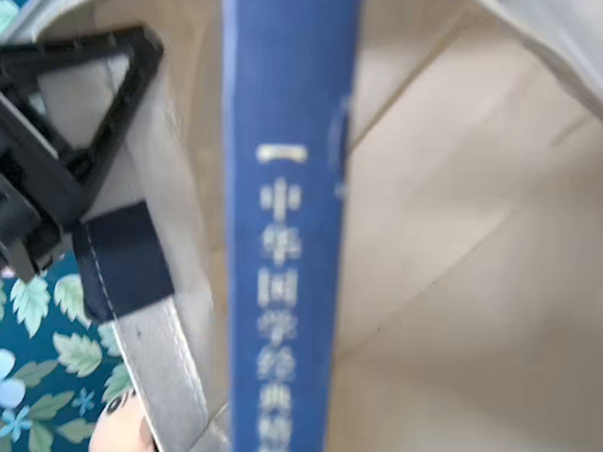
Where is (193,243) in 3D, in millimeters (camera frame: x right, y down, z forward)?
(-44, 6, 203)

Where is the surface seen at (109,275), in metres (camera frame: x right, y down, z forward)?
(-0.071, 0.017, 0.181)

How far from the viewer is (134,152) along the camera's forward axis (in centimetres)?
19.3

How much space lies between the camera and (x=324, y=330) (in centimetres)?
4.7

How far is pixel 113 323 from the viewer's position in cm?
18.1

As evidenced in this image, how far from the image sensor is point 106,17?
0.189 meters

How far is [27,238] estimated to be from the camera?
148 mm

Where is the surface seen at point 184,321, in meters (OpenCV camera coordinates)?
(-0.046, 0.035, 0.196)

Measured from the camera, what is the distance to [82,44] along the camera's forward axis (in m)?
0.186

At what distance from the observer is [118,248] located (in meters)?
0.183

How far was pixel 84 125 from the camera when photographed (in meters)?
0.184

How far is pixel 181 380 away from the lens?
19.1 cm
